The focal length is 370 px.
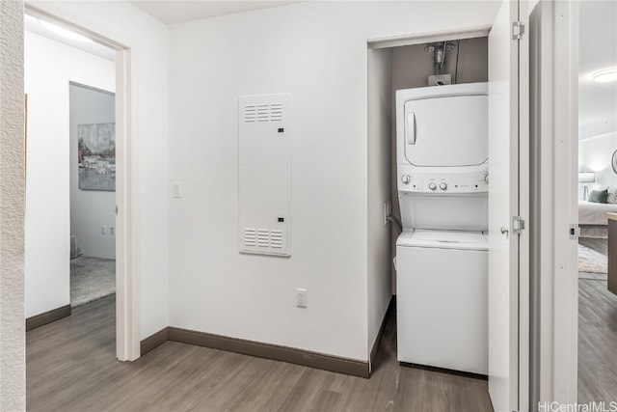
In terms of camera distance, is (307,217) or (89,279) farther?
(89,279)

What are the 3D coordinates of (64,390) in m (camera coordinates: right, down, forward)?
(-1.41, 1.06, 2.14)

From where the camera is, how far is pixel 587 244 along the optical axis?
261 inches

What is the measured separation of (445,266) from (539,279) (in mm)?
668

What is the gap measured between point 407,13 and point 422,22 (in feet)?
0.37

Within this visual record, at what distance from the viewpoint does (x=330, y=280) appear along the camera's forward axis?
7.91 ft

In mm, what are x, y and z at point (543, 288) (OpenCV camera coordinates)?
(1032, 360, 1631)

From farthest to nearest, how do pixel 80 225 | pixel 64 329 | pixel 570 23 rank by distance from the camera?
pixel 80 225, pixel 64 329, pixel 570 23

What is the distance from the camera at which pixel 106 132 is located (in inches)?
203

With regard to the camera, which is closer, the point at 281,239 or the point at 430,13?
the point at 430,13

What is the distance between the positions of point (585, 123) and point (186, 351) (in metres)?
8.75

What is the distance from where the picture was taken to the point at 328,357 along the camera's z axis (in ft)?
7.86

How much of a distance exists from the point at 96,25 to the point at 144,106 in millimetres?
544

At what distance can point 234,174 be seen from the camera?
263cm

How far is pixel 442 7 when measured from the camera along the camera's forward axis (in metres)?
2.12

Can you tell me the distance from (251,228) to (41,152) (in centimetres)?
200

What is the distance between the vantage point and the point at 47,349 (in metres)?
2.64

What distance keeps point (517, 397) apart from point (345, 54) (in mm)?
2016

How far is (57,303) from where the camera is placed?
3.23 metres

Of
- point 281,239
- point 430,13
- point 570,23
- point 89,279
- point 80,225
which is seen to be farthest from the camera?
point 80,225

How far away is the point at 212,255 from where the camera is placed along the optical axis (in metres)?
2.73

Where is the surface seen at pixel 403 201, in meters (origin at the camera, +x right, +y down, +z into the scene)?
(0.72, -0.04, 2.83)

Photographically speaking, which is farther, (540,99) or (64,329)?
(64,329)
